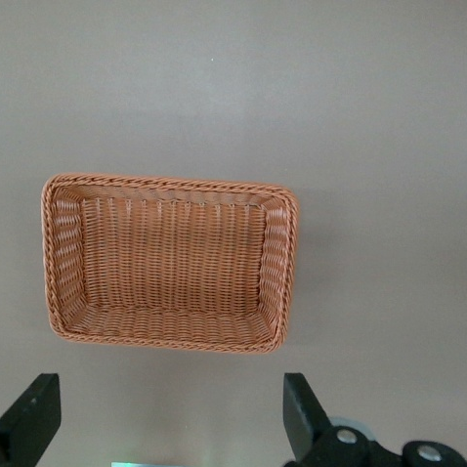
Operator: What does the brown basket measure lengthwise? Use cm.
Robot: 34.4 cm.
Operator: What does the brown basket measure across? Use cm.
Robot: 23.9 cm.
